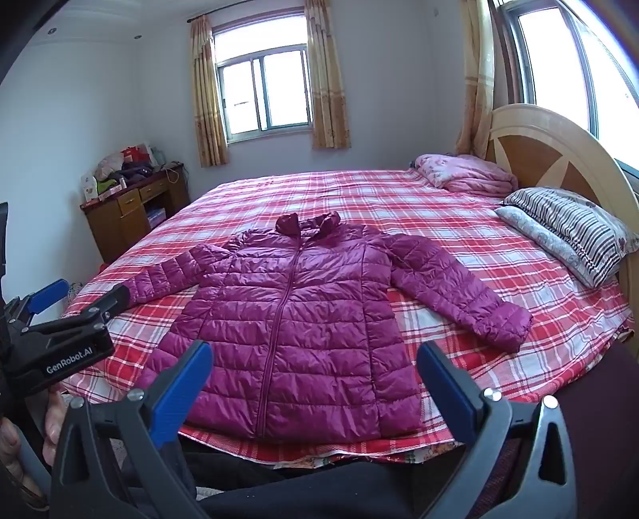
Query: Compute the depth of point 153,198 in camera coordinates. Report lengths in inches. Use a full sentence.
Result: Point 153,198 is at a depth of 82.6 inches.
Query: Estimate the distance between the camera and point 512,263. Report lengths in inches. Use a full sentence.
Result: From the viewpoint of this photo, point 512,263 is 18.3 inches away.
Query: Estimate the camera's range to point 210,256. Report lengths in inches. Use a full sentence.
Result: The picture puts point 210,256 at a depth of 22.9 inches.
